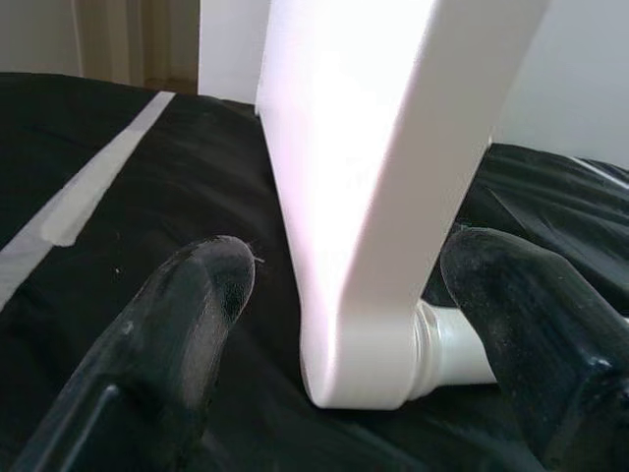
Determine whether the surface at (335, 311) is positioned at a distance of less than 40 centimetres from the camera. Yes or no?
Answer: yes
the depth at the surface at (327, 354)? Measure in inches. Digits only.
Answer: 6.3
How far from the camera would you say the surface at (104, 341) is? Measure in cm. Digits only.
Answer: 6.1
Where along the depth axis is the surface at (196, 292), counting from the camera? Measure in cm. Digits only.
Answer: 7.1
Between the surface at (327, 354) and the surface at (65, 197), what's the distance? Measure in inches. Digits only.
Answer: 8.3
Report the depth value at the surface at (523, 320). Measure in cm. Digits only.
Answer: 7.0
